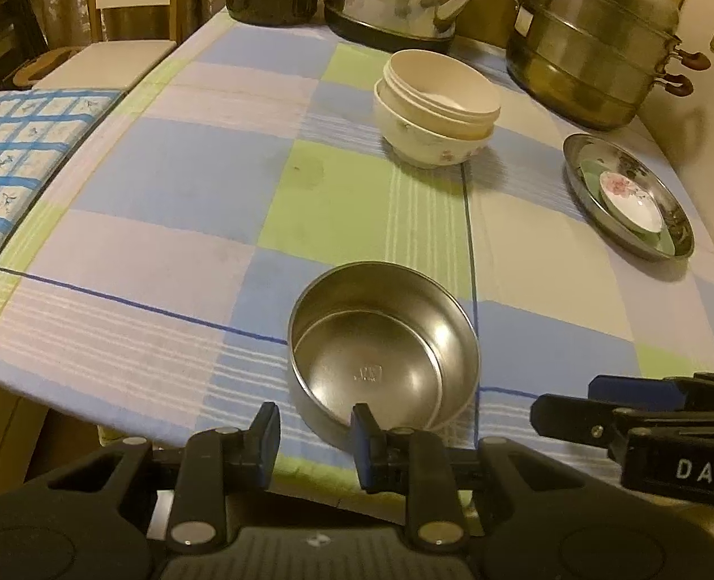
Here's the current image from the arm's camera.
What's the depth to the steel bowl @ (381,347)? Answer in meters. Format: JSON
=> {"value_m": 0.283}
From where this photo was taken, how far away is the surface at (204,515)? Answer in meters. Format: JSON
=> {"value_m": 0.061}
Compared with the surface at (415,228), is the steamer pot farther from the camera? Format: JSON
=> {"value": true}
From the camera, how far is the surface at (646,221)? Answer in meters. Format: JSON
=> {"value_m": 0.440}
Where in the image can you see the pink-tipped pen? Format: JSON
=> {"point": null}
